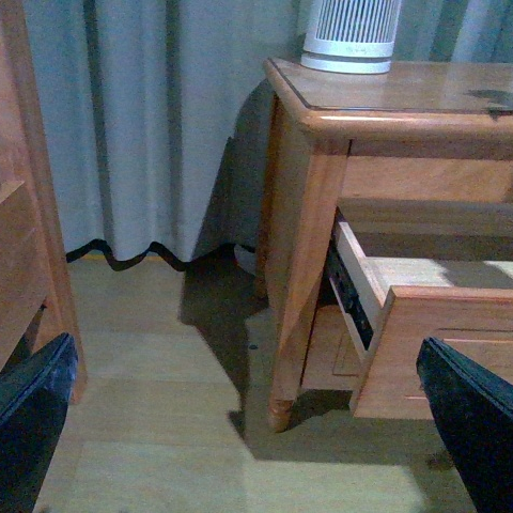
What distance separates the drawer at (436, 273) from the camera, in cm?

That's 42.5 centimetres.

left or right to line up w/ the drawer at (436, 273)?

Looks like right.

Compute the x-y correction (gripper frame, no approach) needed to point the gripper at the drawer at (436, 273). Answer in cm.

It's 22.2 centimetres right and 15.2 centimetres down in the gripper's frame.

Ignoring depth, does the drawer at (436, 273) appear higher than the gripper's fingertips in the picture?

Yes.

